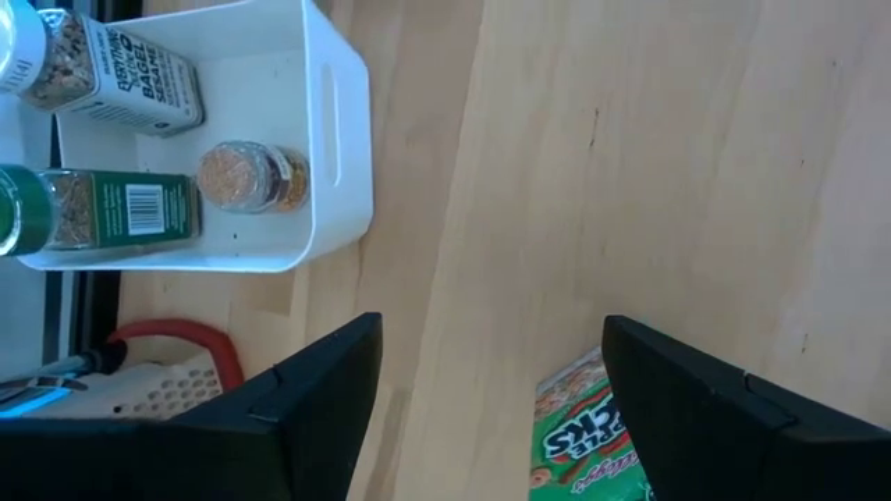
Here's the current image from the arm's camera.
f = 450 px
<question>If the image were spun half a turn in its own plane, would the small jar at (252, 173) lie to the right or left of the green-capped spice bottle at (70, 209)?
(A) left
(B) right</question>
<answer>(A)</answer>
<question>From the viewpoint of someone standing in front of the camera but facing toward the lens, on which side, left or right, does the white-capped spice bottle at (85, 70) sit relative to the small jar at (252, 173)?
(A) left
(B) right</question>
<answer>(B)</answer>
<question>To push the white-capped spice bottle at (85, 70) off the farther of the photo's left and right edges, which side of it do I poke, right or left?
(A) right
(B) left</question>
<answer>(B)</answer>
